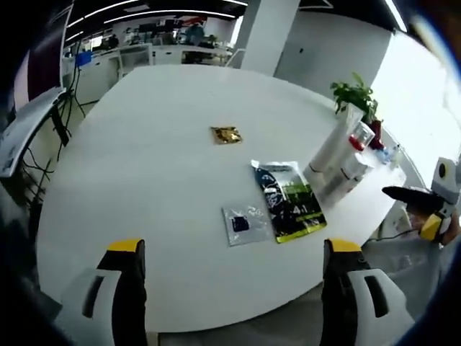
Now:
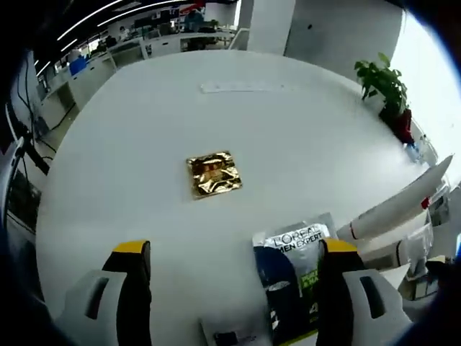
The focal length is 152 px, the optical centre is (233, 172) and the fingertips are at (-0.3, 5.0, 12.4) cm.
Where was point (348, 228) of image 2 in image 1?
[308, 166]
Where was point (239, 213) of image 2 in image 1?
[242, 152]
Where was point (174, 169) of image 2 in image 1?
[203, 131]
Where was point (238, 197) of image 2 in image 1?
[241, 146]
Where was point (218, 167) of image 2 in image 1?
[229, 132]
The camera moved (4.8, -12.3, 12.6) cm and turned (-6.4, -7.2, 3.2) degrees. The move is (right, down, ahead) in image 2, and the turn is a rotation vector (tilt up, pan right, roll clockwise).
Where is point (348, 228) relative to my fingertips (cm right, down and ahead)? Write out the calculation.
Match in image 1: (308, 166)
Lens distortion: too large to triangulate
Depth ≈ 13.7 cm
Right of the camera ≈ 14.2 cm
Down from the camera ≈ 6.9 cm
Offset = (right, down, depth) - fingertips = (14.2, 6.9, 13.7) - (-0.3, 5.0, 12.4) = (14.5, 1.9, 1.3) cm
Between the fingers? no
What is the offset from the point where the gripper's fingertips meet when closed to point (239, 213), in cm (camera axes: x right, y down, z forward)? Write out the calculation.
Match in image 1: (242, 152)
Lens distortion: small
With the camera's turn undone = (242, 152) rotated by (6.4, 7.2, -3.2) degrees = (260, 133)
Parallax in y = 133 - 213 = -80 px
Pixels from centre = 133 - 172 = -39 px
Depth = (focal length × move down - pixels from centre × move ahead) / parallax = (152 × (-12.3) - (-39) × 12.6) / (-80) = (-1869.6 - (-491.4)) / (-80) = -1378.2 / (-80) = 17.2 cm
Right of the camera = (x - centre x) × depth / focal length = (239 - 233) × 17.2 / 152 = 0.7 cm
Down from the camera = (y - centre y) × depth / focal length = (213 - 172) × 17.2 / 152 = 4.6 cm
Offset = (right, down, depth) - fingertips = (0.7, 4.6, 17.2) - (-0.3, 5.0, 12.4) = (1.0, -0.4, 4.8) cm
Between the fingers? no
